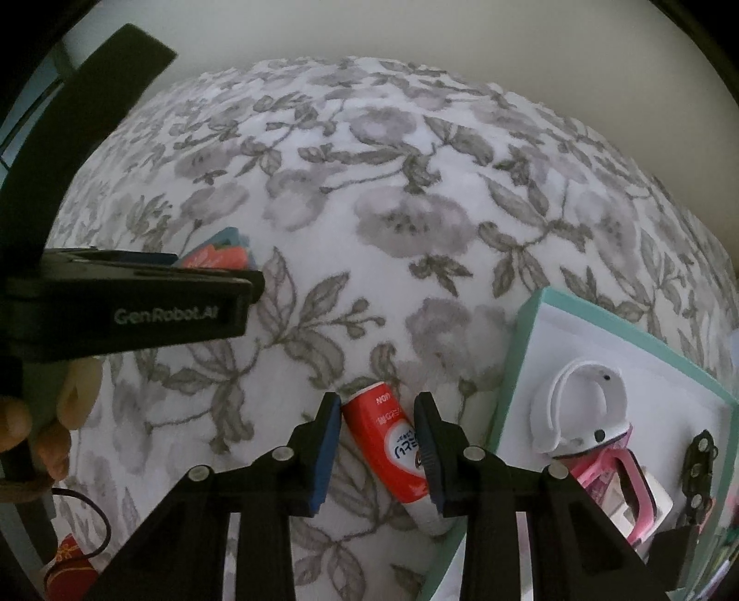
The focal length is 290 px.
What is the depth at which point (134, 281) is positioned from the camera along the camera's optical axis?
53 mm

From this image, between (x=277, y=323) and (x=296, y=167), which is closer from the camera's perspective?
(x=277, y=323)

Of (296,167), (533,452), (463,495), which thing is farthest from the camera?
(296,167)

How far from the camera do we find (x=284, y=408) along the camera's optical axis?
0.132 m

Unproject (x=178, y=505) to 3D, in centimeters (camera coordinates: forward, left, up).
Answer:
(4.9, 5.0, -4.6)

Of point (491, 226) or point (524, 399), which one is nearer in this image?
point (524, 399)

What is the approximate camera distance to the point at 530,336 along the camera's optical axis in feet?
0.347

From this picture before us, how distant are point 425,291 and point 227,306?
0.329ft

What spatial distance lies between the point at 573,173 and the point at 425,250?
0.577 ft

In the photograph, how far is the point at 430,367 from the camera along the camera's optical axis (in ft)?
0.447

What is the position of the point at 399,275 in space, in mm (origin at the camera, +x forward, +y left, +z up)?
(153, -14, 27)

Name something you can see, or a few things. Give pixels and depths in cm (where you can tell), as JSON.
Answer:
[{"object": "flowery blanket", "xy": [416, 207], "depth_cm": 16.7}, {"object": "teal box", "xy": [513, 352]}, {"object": "little red tube", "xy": [393, 444], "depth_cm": 10.8}]

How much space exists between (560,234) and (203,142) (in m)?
0.348

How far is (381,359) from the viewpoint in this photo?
0.455 feet

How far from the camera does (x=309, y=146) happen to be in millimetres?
194

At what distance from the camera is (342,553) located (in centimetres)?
10.7

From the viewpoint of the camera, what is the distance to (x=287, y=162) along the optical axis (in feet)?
0.620

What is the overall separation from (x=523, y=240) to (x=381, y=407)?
0.134m
